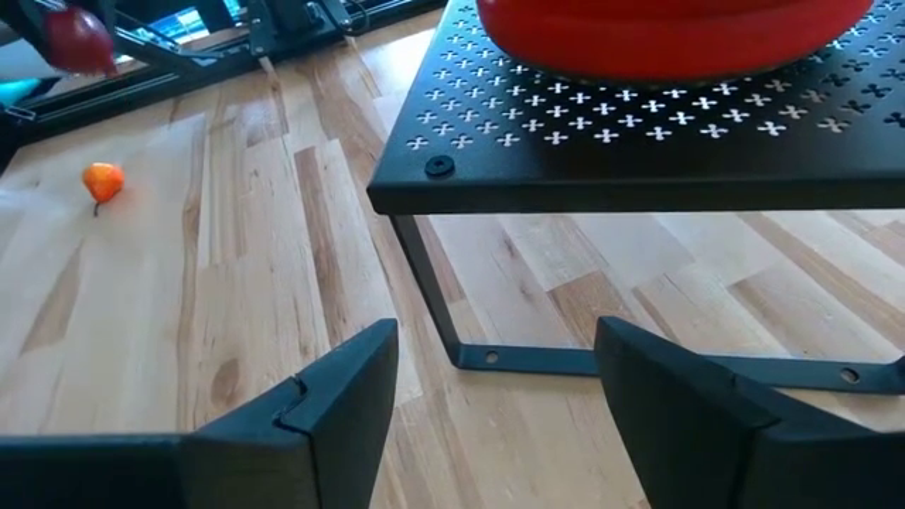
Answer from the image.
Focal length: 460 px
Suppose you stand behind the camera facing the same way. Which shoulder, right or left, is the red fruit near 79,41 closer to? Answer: left
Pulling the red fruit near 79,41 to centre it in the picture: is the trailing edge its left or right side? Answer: left
